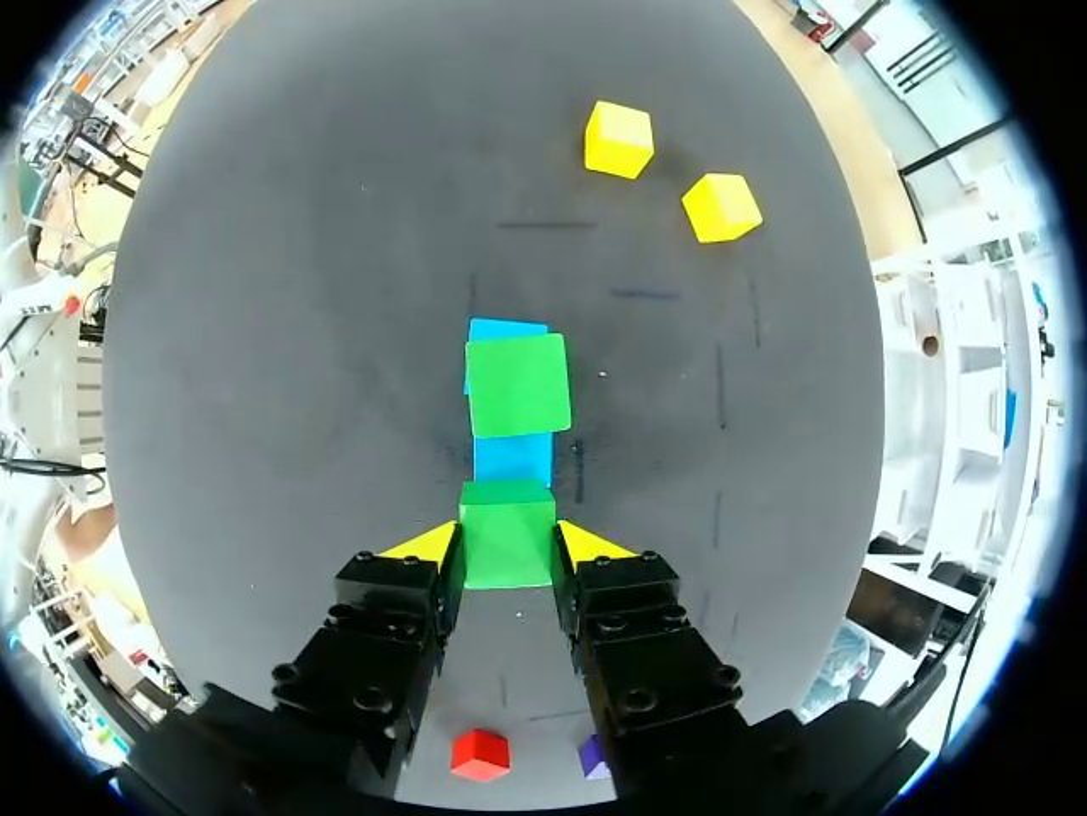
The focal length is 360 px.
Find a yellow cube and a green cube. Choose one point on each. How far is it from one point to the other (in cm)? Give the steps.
Yellow cube: at (617, 131), depth: about 13.9 cm
Green cube: at (518, 383), depth: about 10.6 cm
Gap across the image: about 13.7 cm
Depth gap = 13.9 - 10.6 = 3.3 cm
Total distance = sqrt(gap across the image^2 + depth gap^2) = sqrt(13.7^2 + 3.3^2) = 14.1 cm
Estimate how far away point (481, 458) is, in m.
0.135
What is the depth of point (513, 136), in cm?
16.3
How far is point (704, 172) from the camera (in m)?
0.171
